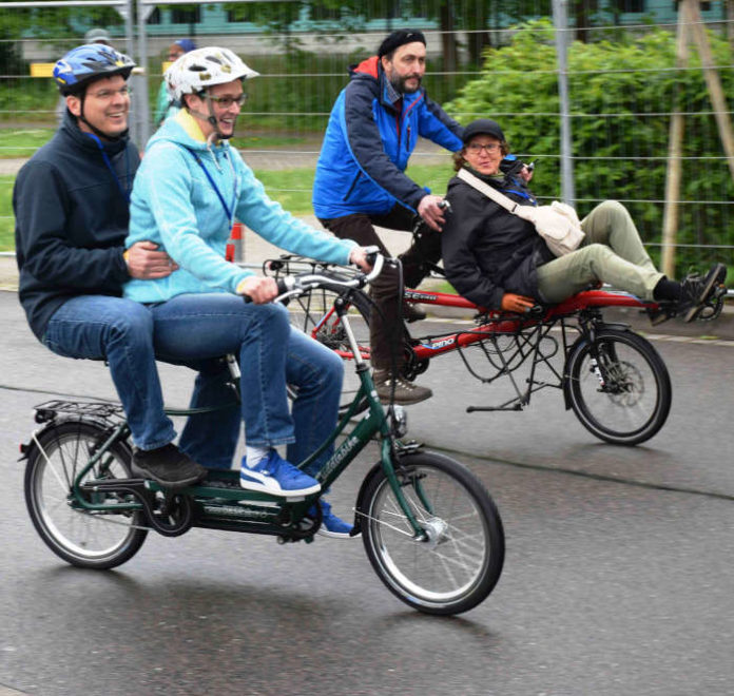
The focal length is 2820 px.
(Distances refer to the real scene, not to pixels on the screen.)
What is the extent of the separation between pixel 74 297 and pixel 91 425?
0.61 m

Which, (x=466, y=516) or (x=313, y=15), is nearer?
(x=466, y=516)

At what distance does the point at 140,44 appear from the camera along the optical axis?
2261cm

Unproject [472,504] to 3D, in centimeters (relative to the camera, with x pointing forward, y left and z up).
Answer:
(899, -34, -50)

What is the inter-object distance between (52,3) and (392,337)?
48.1ft

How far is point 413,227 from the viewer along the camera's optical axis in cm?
1475

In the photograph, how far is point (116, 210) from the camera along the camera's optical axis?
393 inches

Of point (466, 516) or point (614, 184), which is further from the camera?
point (614, 184)

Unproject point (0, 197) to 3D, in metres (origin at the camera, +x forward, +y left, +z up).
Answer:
(24.02, 3.12, 1.28)

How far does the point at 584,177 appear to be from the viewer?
744 inches

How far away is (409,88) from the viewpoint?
1405 centimetres

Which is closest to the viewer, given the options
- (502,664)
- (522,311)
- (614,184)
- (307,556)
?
(502,664)

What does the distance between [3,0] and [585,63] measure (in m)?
22.1

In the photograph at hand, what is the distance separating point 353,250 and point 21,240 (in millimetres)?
1139

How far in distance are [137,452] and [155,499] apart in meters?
0.24

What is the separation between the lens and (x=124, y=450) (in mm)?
10086

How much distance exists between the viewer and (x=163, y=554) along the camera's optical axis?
35.4 ft

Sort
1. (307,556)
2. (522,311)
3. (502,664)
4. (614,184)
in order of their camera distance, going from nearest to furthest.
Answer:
(502,664), (307,556), (522,311), (614,184)

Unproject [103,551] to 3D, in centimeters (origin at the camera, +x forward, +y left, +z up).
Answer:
(1051, 98, -76)

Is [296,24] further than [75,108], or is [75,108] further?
[296,24]

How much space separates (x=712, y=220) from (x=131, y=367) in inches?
369

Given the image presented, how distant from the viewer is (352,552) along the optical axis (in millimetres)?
10695

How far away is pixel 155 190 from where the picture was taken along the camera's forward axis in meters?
9.23
